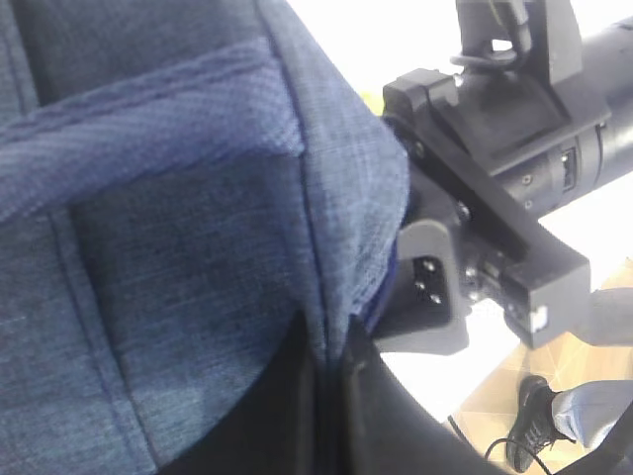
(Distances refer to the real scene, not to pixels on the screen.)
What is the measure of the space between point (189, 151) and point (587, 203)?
457 mm

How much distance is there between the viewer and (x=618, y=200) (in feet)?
1.567

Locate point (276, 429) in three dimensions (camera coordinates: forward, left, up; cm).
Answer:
(7.1, 0.6, -3.0)

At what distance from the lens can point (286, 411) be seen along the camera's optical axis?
0.077 metres

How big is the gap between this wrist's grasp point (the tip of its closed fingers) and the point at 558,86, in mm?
129

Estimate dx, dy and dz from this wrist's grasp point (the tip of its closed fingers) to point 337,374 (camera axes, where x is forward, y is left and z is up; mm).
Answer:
(-27, -1, 6)

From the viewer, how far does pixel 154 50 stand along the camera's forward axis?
0.084m

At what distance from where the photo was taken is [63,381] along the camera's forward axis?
0.100 m

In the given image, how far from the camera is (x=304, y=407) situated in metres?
0.079

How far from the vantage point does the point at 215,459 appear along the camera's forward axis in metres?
0.064

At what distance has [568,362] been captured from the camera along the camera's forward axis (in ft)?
5.752

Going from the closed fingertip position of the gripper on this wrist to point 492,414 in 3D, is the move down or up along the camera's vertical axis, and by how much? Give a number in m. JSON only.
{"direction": "down", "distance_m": 0.587}

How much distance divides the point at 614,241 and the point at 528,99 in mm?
378

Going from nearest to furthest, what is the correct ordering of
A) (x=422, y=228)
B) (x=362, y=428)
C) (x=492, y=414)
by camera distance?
(x=362, y=428)
(x=422, y=228)
(x=492, y=414)

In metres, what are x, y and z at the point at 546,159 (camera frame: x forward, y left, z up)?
(0.177, -0.083, 0.022)

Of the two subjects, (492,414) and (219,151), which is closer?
(219,151)

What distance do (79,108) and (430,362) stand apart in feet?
1.100

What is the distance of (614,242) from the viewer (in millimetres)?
482

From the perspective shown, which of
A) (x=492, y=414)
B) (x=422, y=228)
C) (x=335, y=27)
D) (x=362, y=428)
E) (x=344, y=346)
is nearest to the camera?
(x=362, y=428)

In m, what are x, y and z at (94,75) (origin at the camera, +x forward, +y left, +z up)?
(0.085, 0.039, 0.025)

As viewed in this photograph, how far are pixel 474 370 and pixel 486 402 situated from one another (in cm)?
132.7

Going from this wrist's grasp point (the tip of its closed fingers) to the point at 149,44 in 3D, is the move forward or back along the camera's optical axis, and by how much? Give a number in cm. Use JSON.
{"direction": "back", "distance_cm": 3.5}

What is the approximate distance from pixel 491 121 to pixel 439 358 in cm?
24.4

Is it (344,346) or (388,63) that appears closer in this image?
(344,346)

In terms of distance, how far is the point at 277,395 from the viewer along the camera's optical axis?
0.268 feet

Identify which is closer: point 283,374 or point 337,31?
point 283,374
